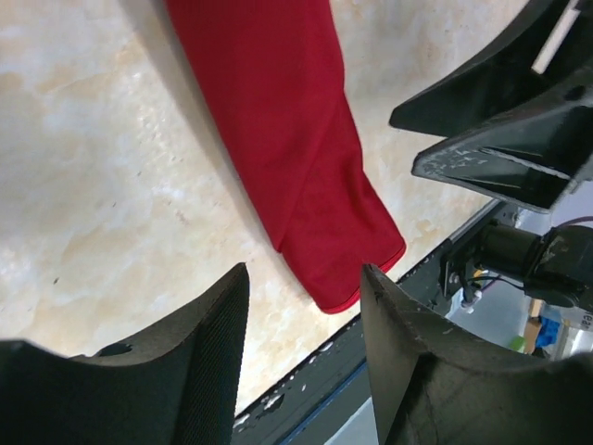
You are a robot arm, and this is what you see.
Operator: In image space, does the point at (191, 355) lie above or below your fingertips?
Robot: below
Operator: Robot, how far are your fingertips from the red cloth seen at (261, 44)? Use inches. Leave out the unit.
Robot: 5
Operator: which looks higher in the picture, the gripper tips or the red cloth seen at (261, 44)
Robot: the red cloth seen at (261, 44)
